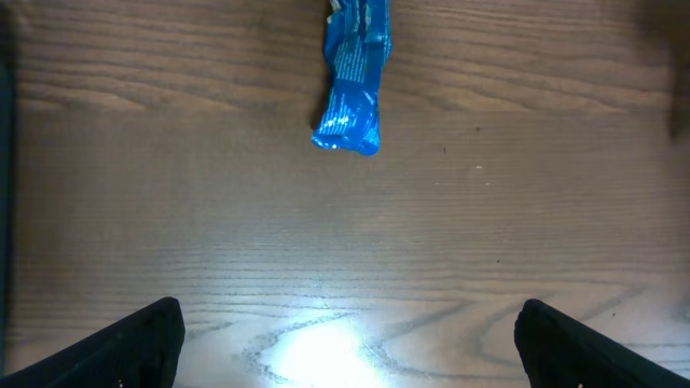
| the blue packet depth | 277 millimeters |
| the blue packet alignment move from the gripper's centerline | 8 millimeters right, 56 millimeters up |
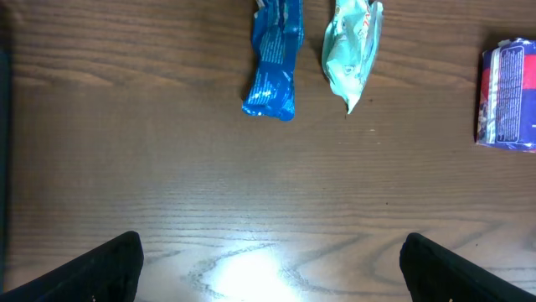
| the blue snack packet at (507, 106) depth | 311 millimeters |
| the mint-green packet at (354, 26) alignment move from the gripper's centerline | 88 millimeters right, 65 millimeters up |
